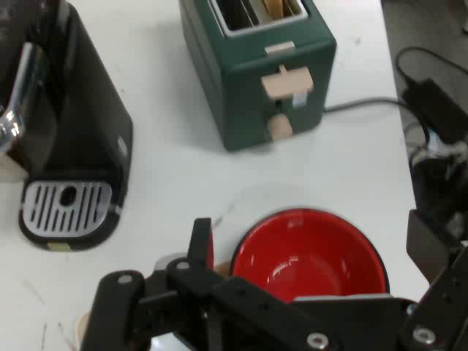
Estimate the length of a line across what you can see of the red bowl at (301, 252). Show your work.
Physical span ≈ 14.5 cm
Edges: (233, 260), (373, 248)
Span in the image = √((373 - 233)² + (260 - 248)²) = 141 px
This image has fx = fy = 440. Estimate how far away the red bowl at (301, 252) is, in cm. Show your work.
Distance from the camera = focal length · physical span / span in the image = 440 · 14.5 / 141 = 45.2 cm
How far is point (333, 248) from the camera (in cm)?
48.0
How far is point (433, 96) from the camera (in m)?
1.517
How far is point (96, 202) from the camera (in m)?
0.521
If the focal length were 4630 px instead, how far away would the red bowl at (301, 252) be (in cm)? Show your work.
Distance from the camera = focal length · physical span / span in the image = 4630 · 14.5 / 141 = 476.1 cm
